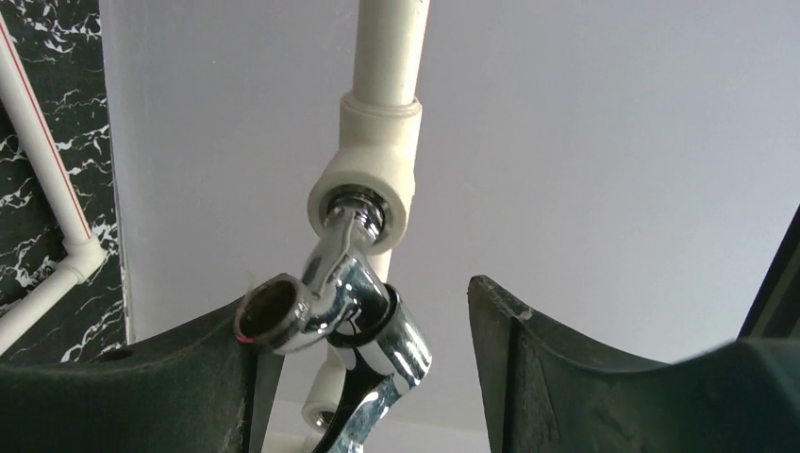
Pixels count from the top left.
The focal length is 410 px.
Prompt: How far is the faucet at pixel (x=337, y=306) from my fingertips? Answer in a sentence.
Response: The faucet at pixel (x=337, y=306) is located 3.9 centimetres from the end effector's fingertips.

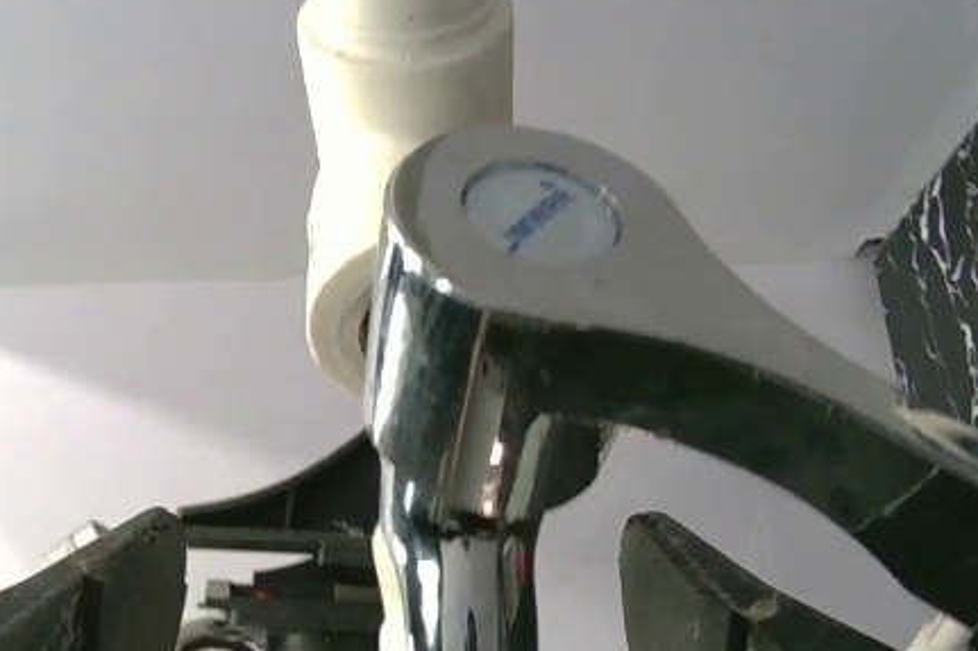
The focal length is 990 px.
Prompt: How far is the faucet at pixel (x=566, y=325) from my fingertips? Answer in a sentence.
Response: The faucet at pixel (x=566, y=325) is located 7.6 centimetres from the end effector's fingertips.

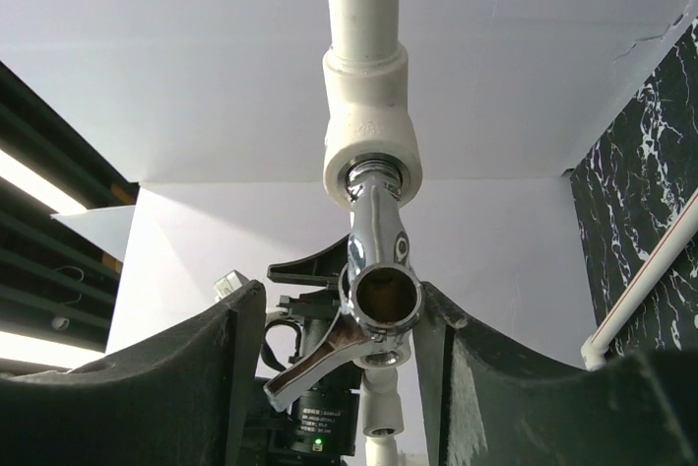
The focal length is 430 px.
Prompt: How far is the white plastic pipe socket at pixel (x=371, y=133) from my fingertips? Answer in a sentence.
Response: The white plastic pipe socket at pixel (x=371, y=133) is located 5.7 centimetres from the end effector's fingertips.

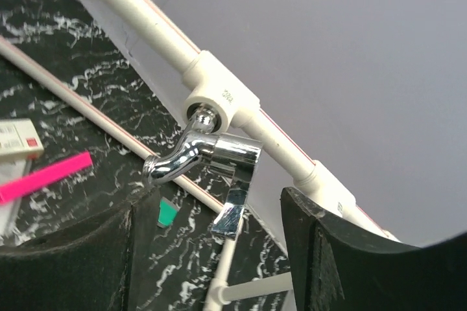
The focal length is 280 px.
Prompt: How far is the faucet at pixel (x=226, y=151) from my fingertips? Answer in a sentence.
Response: The faucet at pixel (x=226, y=151) is located 3.3 centimetres from the end effector's fingertips.

